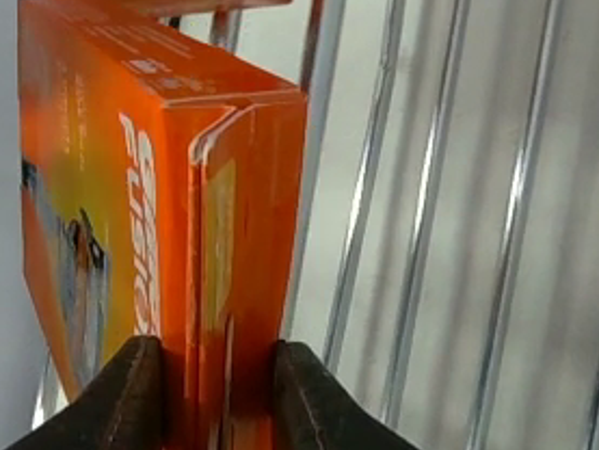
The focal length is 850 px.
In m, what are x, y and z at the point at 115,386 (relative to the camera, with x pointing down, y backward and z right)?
(0.021, -0.109, -0.024)

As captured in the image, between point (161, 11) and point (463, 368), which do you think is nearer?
point (161, 11)

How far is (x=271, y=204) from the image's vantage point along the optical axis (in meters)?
0.125

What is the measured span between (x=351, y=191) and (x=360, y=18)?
109 millimetres

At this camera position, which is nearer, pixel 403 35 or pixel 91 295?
pixel 91 295

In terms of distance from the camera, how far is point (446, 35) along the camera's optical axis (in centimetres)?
47.3

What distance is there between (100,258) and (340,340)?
0.358 m

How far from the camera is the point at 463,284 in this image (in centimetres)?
44.4

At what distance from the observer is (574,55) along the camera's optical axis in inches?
15.96

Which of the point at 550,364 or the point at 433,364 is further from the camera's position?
the point at 433,364

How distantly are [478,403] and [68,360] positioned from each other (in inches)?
10.39

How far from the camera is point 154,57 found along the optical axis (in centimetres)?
14.8

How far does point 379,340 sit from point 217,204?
38.1 cm

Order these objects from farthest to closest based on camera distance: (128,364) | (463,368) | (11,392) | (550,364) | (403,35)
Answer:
(11,392) > (403,35) > (463,368) > (550,364) > (128,364)

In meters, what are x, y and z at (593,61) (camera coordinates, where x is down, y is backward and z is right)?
(-0.073, -0.396, 0.131)

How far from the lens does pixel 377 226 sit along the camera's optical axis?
0.502 m

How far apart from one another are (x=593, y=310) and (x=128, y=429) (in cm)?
31.8

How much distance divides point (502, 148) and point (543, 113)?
28 mm

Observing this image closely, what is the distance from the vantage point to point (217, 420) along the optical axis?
12.9 centimetres

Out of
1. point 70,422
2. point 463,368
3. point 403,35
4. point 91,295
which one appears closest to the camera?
point 70,422

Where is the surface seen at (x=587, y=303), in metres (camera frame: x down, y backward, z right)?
(0.035, -0.384, 0.125)

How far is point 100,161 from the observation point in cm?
15.8

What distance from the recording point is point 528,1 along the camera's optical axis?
0.430 metres
